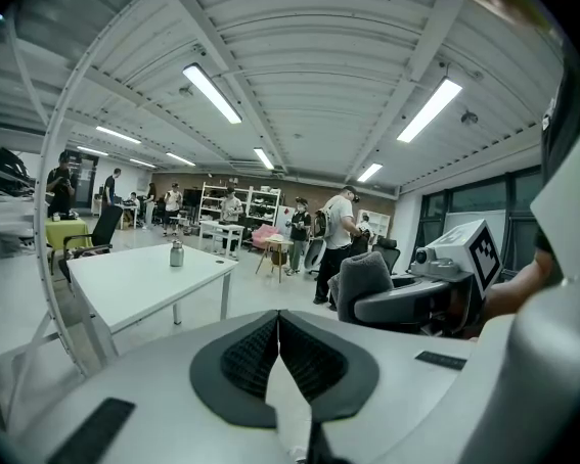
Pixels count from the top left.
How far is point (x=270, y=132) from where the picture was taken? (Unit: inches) 108.5 inches
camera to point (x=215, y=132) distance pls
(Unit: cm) 305.3 centimeters
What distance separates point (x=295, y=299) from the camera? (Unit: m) 2.162 meters
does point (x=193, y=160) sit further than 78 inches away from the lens Yes
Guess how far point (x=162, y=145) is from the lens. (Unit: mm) 3587 millimeters
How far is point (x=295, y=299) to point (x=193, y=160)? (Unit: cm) 538.3 centimeters
